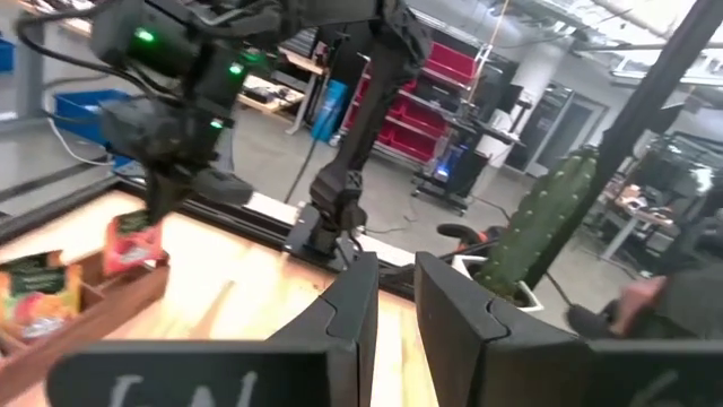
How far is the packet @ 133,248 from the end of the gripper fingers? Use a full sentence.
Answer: The separation between the fingertips and the packet @ 133,248 measures 15.3 inches.
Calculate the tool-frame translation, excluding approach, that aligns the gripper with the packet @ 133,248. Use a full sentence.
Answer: To line the gripper up with the packet @ 133,248 in its own frame, it should move 10.3 inches left and 4.8 inches down.
